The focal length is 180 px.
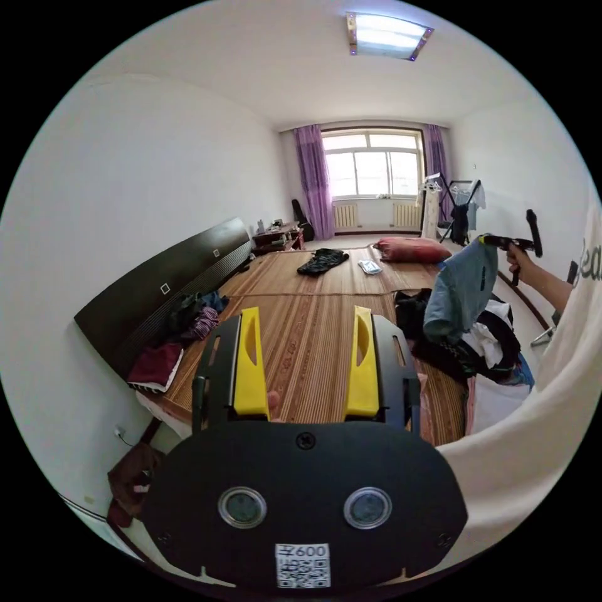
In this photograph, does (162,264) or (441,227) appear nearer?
(162,264)

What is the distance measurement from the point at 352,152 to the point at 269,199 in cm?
242.3

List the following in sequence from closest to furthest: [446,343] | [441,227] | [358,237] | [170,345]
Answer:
[446,343] < [170,345] < [441,227] < [358,237]

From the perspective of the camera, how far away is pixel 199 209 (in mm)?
1484

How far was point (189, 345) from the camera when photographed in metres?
1.050

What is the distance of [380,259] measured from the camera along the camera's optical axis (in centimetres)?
157.6

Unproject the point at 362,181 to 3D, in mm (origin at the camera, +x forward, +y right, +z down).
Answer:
(3529, 1418, -3050)

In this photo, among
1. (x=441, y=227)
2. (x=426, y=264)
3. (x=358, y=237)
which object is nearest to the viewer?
(x=426, y=264)

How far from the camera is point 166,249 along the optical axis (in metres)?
1.157

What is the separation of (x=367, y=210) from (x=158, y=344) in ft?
15.349

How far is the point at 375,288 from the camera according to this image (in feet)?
3.984

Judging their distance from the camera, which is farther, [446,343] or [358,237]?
[358,237]

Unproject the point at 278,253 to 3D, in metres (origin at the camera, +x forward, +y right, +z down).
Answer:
(2.208, -0.328, -0.703)

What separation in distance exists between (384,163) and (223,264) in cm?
427.4

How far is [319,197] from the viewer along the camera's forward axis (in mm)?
3780

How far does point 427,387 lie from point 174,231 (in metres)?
2.020

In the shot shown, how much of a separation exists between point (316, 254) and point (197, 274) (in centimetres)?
120.6

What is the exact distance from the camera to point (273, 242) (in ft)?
7.995

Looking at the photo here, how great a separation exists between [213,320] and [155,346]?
0.535 meters

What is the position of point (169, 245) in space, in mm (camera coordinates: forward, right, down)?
(1199, -1144, -528)

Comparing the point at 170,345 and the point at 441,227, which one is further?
the point at 441,227

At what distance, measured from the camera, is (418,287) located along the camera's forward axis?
1.091m

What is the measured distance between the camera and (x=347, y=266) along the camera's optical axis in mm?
1569
